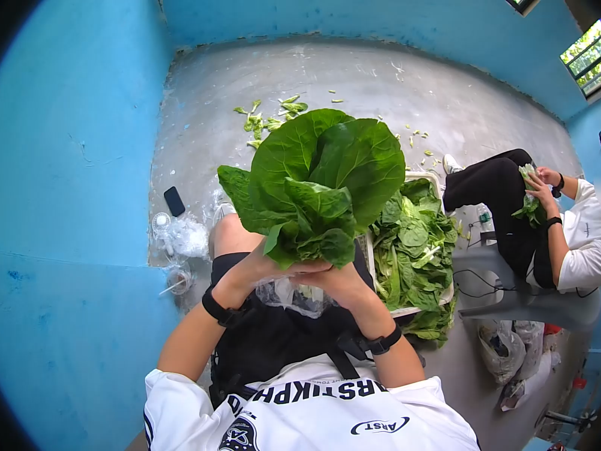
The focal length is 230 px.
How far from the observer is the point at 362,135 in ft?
0.641

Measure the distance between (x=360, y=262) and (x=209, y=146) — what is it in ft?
3.173

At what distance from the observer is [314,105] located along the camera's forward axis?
1.150 m

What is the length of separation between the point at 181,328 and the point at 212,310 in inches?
2.44

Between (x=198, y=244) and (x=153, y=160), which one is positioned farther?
(x=153, y=160)

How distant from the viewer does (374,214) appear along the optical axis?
9.99 inches

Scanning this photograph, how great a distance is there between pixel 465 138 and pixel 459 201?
69.8cm

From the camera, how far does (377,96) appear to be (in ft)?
4.005

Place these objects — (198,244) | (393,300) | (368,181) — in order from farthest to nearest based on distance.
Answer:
(198,244)
(393,300)
(368,181)

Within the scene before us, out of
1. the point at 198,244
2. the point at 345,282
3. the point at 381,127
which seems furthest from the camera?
the point at 198,244

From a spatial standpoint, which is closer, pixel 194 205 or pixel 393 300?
pixel 393 300

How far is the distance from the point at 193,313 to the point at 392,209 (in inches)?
24.49

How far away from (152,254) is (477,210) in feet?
5.983

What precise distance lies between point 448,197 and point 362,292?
0.946 metres

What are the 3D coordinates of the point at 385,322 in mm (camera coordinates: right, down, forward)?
(132, 153, 322)

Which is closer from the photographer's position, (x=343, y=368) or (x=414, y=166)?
(x=343, y=368)

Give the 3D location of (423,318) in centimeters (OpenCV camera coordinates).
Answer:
(54.6, 41.9, 87.1)

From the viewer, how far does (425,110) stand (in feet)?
4.053

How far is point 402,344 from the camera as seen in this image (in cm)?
32.3

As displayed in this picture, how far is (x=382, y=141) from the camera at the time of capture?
203 millimetres

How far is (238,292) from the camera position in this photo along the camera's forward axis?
31.5 cm

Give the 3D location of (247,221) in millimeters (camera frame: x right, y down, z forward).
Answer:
(-74, -5, 316)

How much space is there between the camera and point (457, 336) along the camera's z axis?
2.963 ft
